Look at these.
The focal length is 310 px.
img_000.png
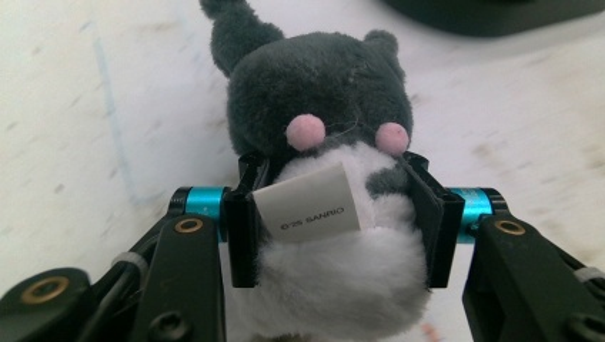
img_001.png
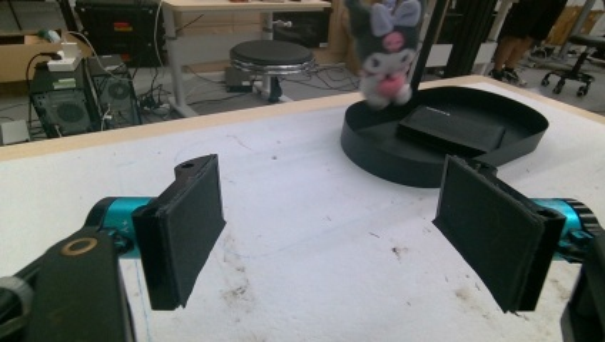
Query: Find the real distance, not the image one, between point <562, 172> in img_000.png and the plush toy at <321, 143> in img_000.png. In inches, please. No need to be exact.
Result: Around 7 inches, point to point.
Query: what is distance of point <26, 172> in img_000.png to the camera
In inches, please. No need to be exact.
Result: Approximately 6 inches.
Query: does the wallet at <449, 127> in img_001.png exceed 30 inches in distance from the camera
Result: no
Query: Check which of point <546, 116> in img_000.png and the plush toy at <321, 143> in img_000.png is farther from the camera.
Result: Point <546, 116> in img_000.png is further.
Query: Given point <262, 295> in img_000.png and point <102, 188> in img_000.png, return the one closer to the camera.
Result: The closer one is point <262, 295> in img_000.png.
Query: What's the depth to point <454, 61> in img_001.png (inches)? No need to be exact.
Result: Maybe 73 inches.
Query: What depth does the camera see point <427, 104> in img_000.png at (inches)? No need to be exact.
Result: Close to 8 inches.
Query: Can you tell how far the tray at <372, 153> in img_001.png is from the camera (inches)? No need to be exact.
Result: Roughly 12 inches.
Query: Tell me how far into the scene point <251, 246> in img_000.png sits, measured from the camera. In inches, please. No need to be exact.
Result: The camera is 3 inches from point <251, 246> in img_000.png.
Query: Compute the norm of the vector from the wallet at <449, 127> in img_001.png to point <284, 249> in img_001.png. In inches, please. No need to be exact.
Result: Roughly 11 inches.
